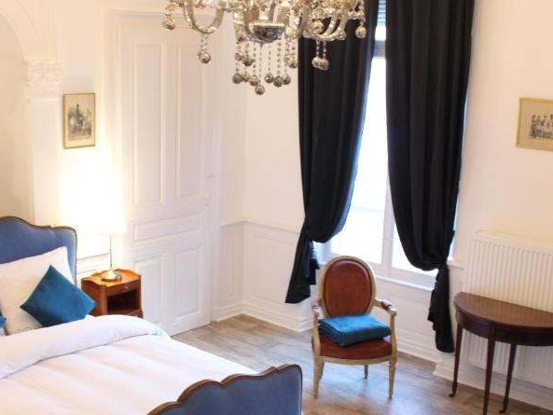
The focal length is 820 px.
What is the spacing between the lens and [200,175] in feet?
22.7

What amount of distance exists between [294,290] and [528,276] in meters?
2.08

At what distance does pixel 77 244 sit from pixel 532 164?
3341 millimetres

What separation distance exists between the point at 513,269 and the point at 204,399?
269 centimetres

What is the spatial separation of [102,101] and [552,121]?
3.21m

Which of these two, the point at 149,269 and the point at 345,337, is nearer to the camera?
the point at 345,337

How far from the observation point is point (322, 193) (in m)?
6.79

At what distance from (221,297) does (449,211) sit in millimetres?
2332

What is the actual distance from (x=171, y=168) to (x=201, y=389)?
9.59ft

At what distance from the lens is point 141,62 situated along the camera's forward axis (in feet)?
20.6

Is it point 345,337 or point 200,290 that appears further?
point 200,290

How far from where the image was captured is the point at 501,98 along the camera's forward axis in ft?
19.1

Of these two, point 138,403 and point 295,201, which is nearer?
point 138,403

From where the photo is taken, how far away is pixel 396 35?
610cm

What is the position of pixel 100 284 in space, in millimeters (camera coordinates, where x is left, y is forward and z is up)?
(1291, 5926, -567)

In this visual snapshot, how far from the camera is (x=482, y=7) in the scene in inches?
229

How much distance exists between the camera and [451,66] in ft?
19.4

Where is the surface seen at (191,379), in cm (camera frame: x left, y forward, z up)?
(49, 465, -99)

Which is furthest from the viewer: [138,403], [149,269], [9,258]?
[149,269]

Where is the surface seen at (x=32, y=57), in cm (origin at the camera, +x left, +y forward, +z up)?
(167, 558, 102)

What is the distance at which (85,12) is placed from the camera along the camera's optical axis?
5.86 metres

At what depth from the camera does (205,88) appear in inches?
267

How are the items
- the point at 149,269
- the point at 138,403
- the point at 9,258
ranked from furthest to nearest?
the point at 149,269 > the point at 9,258 > the point at 138,403
